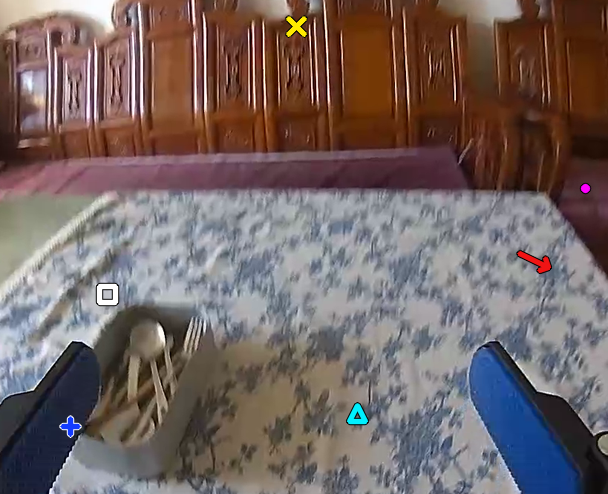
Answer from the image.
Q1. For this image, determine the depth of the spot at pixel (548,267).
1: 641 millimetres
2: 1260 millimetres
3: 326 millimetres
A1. 1: 641 millimetres

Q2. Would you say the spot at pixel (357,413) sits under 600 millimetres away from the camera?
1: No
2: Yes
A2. 2: Yes

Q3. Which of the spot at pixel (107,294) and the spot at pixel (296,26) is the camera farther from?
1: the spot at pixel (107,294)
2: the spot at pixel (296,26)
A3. 2: the spot at pixel (296,26)

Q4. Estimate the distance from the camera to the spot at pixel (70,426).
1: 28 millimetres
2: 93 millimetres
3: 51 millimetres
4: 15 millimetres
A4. 2: 93 millimetres

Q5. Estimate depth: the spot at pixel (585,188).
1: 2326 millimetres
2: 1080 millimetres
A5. 2: 1080 millimetres

